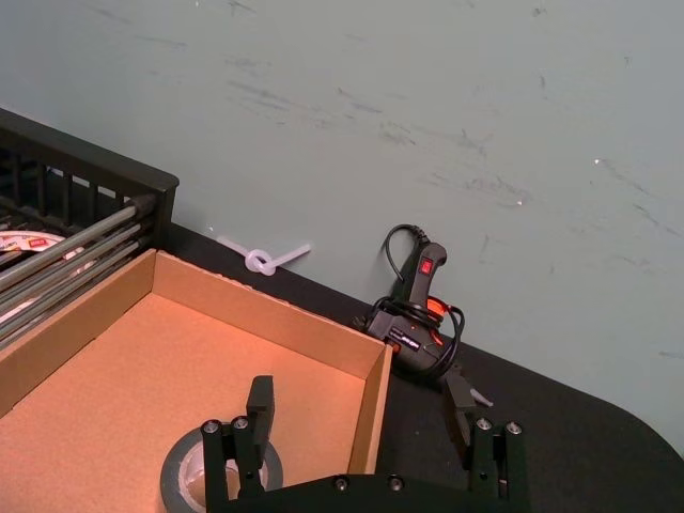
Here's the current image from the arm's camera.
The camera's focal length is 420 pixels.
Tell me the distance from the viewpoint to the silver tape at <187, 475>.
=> 207mm
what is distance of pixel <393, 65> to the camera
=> 330mm
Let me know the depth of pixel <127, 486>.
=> 213mm
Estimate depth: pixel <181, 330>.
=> 316mm
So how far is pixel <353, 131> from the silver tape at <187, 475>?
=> 279mm
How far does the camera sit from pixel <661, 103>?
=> 298mm
